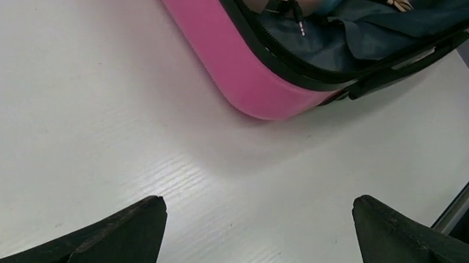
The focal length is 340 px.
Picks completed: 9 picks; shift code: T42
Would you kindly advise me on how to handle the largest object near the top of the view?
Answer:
Please hold it by its firm outer side and keep it level, as it is open and its contents could spill out.
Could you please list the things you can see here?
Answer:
I can see an open pink case with a black rim, dark fabric and some other items inside it, a pale surface, and two black gripper fingers.
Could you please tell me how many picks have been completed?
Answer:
9 picks have been completed.
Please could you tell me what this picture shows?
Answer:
The picture shows an open, pink, suitcase-like case with dark fabric inside, resting on a pale surface, with black gripper fingers at the lower edge.
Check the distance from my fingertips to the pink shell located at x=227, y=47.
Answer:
Approximately 6.6 in.
